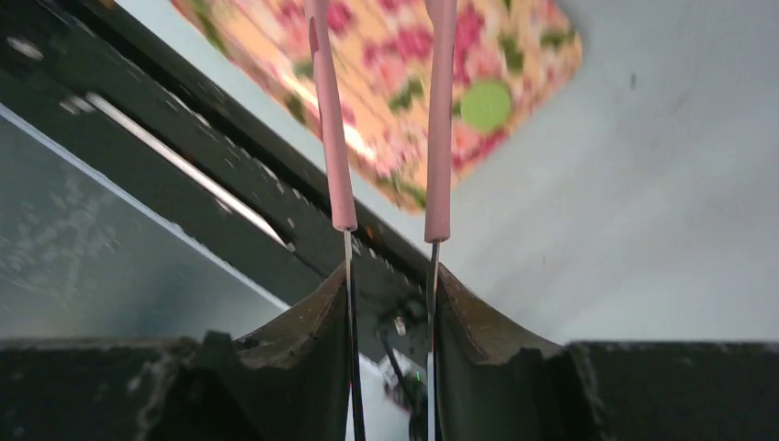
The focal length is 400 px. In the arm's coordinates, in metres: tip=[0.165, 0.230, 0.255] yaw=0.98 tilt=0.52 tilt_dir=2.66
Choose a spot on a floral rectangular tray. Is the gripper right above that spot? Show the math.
Floral rectangular tray: at (517, 48)
Where the gripper would land: (409, 147)
Gap right in the image ≈ 0.092 m
Gap up in the image ≈ 0.086 m
Image right, in the arm's axes = (cos(yaw), sin(yaw)) = (cos(0.98), sin(0.98)) = (0.557, 0.830)
Image up, in the arm's axes = (-sin(yaw), cos(yaw)) = (-0.830, 0.557)
Move = gap right * image right + gap up * image up = 0.092 * (0.557, 0.830) + 0.086 * (-0.830, 0.557) = (-0.020, 0.124) m
New position = tip + move = (0.165, 0.230) + (-0.020, 0.124) = (0.145, 0.354) m
Distance to move = sqrt((-0.020)^2 + 0.124^2) = 0.126 m
Lined up (within 0.02 m)? 0.126 >= 0.02, so no
